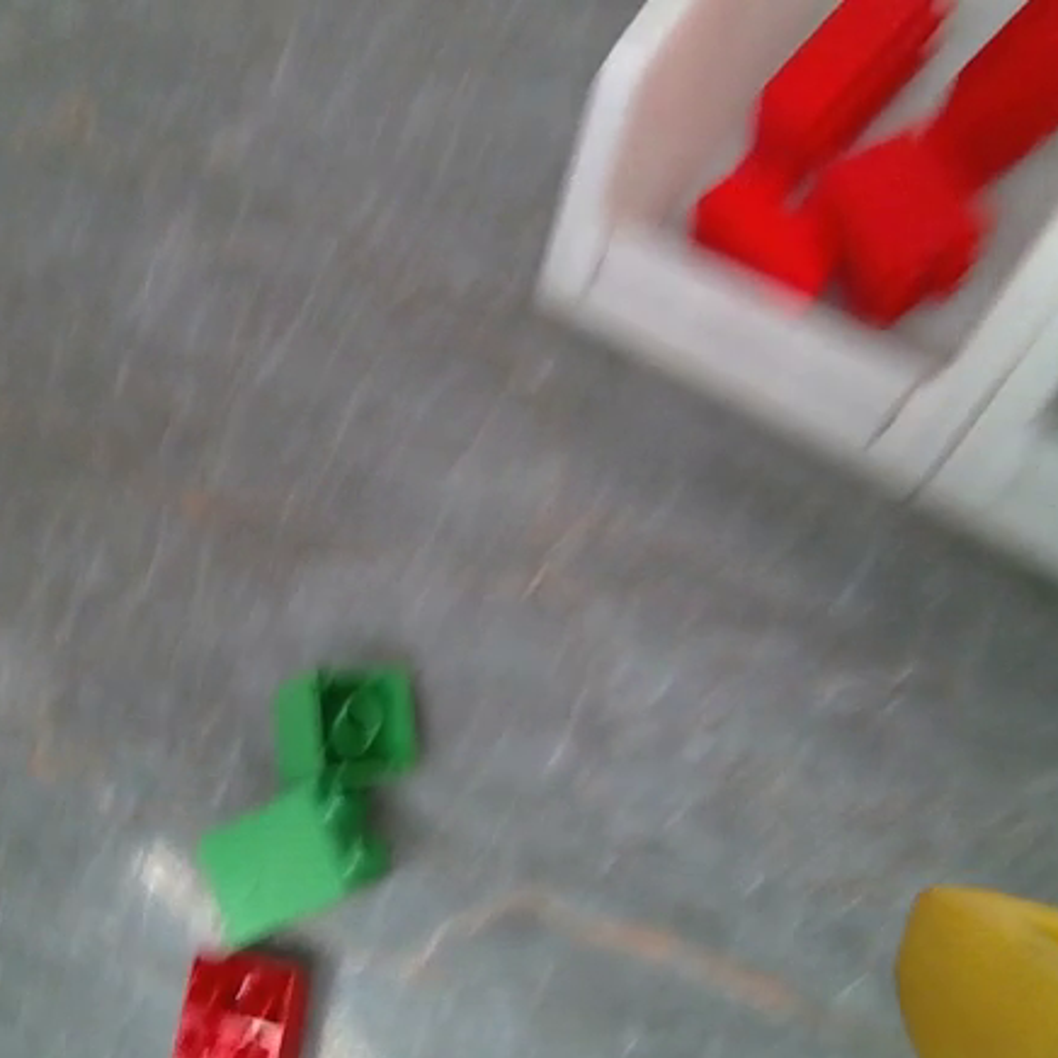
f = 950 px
If a hook dragged the red lego located at (246, 1005) horizontally until it reached the nearer side edge of the picture, would it move right or left?
(A) left
(B) right
=> A
A hand reaching in from which edge of the photo is less likely to knock the red lego located at (246, 1005), right or left?
(A) right
(B) left
=> A
